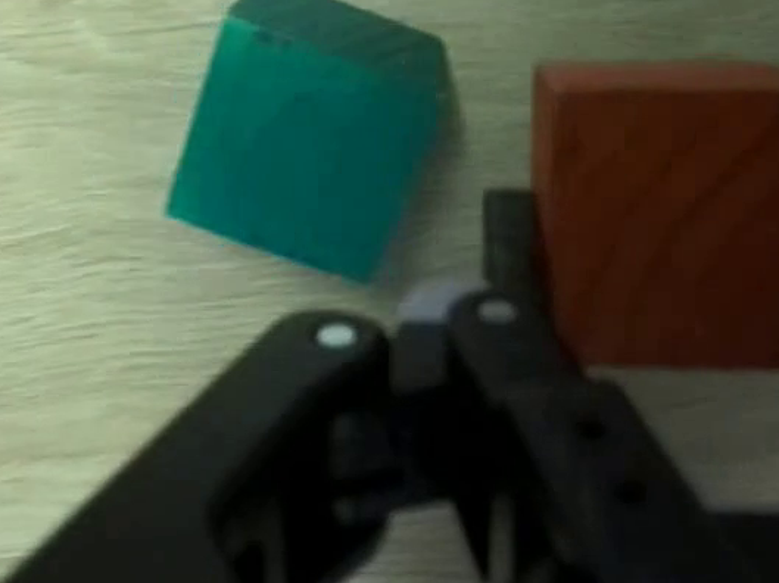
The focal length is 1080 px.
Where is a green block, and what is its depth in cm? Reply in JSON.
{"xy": [321, 112], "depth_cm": 22.7}
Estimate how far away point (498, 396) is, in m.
0.105
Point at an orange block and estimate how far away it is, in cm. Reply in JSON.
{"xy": [688, 149], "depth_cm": 14.2}
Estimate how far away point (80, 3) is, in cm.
27.2
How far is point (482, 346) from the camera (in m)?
0.119
